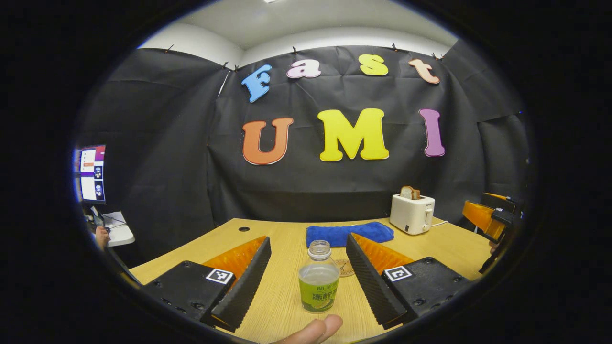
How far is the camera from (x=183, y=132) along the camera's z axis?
0.621 metres

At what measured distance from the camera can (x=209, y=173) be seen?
0.777m

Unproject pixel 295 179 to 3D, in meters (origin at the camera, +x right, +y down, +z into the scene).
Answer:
(-0.051, 0.022, 0.701)

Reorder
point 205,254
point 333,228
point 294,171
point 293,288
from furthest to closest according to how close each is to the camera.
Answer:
point 294,171
point 333,228
point 205,254
point 293,288

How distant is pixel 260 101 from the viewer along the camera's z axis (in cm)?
76.9

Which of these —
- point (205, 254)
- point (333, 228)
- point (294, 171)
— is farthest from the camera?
point (294, 171)

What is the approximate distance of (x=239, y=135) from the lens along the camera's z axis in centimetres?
77.7

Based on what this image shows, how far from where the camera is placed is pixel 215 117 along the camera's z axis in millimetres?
792

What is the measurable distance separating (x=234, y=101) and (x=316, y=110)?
0.546 metres

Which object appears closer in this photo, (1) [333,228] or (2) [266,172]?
(1) [333,228]

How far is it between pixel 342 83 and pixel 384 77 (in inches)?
10.90

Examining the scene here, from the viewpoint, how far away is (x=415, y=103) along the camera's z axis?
0.596m

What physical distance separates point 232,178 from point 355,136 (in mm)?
679

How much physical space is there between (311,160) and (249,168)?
1.058 ft

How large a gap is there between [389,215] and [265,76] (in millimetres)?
1170

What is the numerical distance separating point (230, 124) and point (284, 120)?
348 millimetres

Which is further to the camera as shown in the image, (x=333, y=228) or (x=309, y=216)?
(x=309, y=216)

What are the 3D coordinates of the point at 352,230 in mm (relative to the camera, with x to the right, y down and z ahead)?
(175, 235, 524)

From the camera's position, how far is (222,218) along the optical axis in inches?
30.95

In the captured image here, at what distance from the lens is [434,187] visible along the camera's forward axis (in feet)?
1.912

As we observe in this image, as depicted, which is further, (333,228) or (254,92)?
(254,92)

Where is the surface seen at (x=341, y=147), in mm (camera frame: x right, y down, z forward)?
(158, -141, 670)

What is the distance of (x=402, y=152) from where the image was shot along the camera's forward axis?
62.6 centimetres
